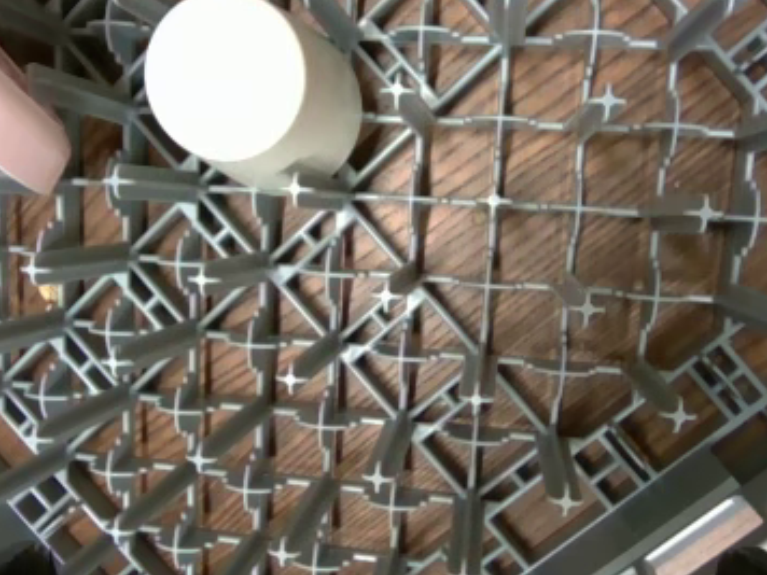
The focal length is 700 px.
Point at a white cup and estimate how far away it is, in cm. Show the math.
Position in the image: (253, 93)
Opposite edges: (209, 163), (295, 21)
Size in pixels = sqrt((295 - 209)**2 + (163 - 21)**2) = 166 px
Actual size ~ 5.7 cm
Depth = focal length * actual size / size in pixels = 700 * 5.7 / 166 = 24.0 cm
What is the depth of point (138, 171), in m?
0.311
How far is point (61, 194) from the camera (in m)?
0.365
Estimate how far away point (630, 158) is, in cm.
32.3
